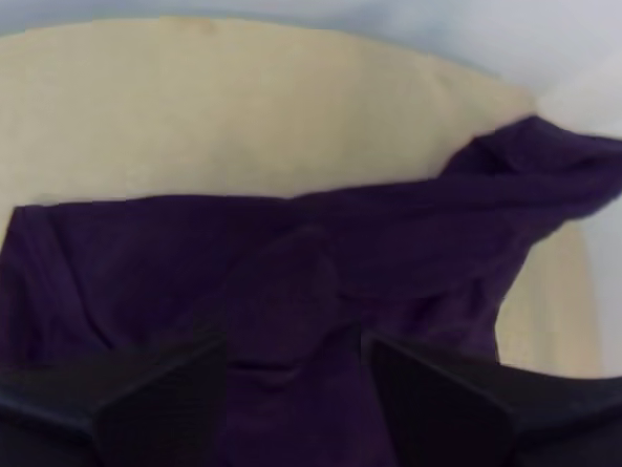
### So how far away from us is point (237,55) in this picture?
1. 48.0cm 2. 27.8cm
2

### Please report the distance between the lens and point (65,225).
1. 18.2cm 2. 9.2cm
1

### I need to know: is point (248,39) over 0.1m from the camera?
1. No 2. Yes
2

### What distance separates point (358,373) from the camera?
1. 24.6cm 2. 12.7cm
1

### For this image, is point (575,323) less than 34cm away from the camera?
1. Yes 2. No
2

